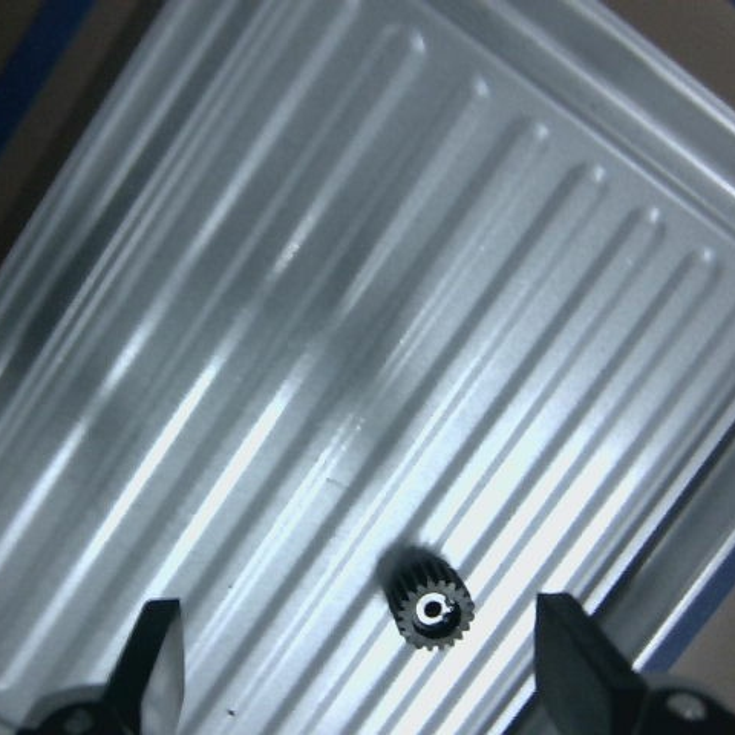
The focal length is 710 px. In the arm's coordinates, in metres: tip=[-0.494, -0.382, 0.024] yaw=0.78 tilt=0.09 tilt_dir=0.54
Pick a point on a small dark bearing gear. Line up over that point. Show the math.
Small dark bearing gear: at (431, 604)
Going straight down, the gripper lands at: (334, 558)
Error right in the picture ~ 0.026 m
Error up in the picture ~ -0.013 m
Picture right, in the arm's axes = (cos(yaw), sin(yaw)) = (cos(0.78), sin(0.78)) = (0.711, 0.703)
Picture up, in the arm's axes = (-sin(yaw), cos(yaw)) = (-0.703, 0.711)
Move = error right * picture right + error up * picture up = 0.026 * (0.711, 0.703) + (-0.013) * (-0.703, 0.711) = (0.028, 0.009) m
New position = tip + move = (-0.494, -0.382) + (0.028, 0.009) = (-0.466, -0.373) m
Distance to move = sqrt(0.028**2 + 0.009**2) = 0.029 m
Lined up before the move (within 0.02 m)? 0.029 >= 0.02, so no
